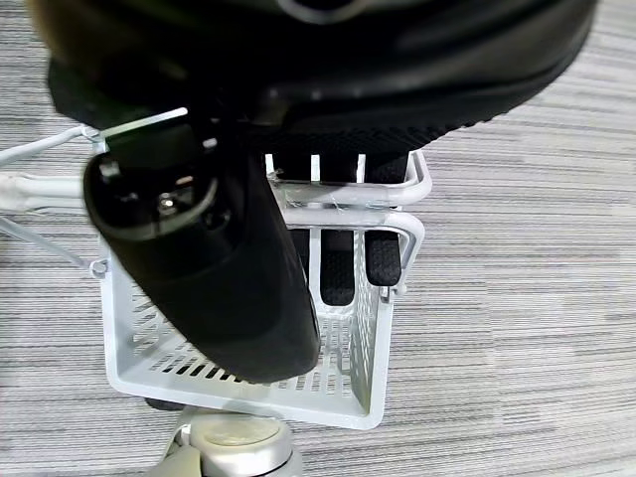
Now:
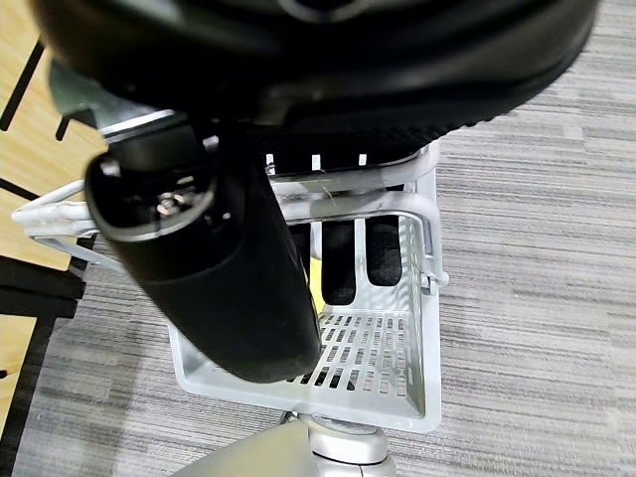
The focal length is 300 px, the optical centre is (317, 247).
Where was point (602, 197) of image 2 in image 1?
[478, 159]
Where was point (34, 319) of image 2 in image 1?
out of view
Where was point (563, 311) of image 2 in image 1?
[449, 269]
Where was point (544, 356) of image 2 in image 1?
[434, 312]
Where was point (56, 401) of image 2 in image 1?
out of view
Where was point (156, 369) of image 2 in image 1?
[18, 398]
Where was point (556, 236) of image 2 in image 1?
[441, 199]
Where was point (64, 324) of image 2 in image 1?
out of view
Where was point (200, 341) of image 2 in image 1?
on the gripper
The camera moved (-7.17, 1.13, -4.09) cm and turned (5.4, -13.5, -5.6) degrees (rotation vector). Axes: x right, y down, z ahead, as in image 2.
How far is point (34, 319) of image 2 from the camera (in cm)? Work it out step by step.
Match in image 1: out of view, so can't triangulate
Depth: about 59.7 cm
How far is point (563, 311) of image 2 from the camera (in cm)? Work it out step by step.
Match in image 1: (449, 269)
Lens distortion: small
Corrected for the turn = (449, 269) rotated by (-5.4, 13.5, 5.6) degrees = (543, 322)
Shift in x = 543 - 563 = -20 px
Pixels from centre = 543 - 317 = 226 px
Depth = (focal length * move right - pixels from centre * move ahead) / shift = (300 * (-7.17) - 226 * (-4.09)) / (-20) = (-2151 - (-924.34)) / (-20) = -1226.66 / (-20) = 61.3 cm
